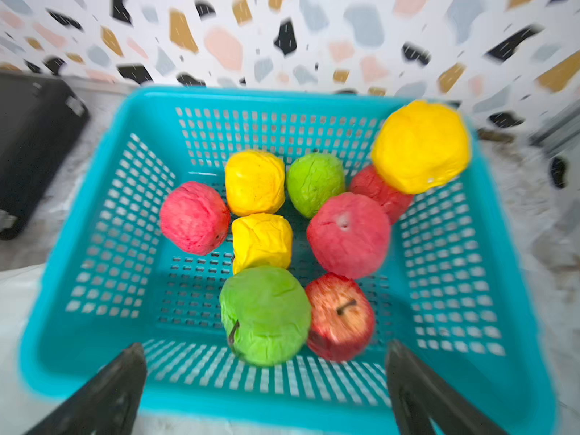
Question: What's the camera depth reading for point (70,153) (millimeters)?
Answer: 324 mm

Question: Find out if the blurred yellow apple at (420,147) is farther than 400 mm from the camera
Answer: No

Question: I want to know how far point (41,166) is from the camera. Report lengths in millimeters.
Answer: 283 mm

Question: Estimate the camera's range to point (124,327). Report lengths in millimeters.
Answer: 217 mm

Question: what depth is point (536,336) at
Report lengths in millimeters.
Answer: 179 mm

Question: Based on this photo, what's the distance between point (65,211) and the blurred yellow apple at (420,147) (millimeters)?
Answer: 412 mm

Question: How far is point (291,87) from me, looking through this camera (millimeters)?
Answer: 371 mm

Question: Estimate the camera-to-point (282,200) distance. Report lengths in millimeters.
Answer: 266 mm

